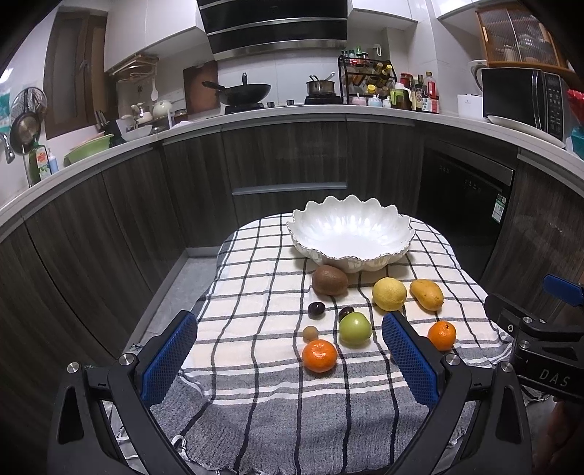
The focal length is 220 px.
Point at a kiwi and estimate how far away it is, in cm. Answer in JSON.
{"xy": [329, 281], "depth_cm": 37.1}
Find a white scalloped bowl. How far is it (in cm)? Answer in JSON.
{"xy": [351, 235], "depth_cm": 55.5}
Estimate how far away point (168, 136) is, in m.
0.927
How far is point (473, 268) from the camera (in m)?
0.614
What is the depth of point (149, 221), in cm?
95.3
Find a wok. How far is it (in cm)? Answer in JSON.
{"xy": [242, 94], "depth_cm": 98.9}
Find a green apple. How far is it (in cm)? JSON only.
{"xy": [353, 327], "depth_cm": 28.3}
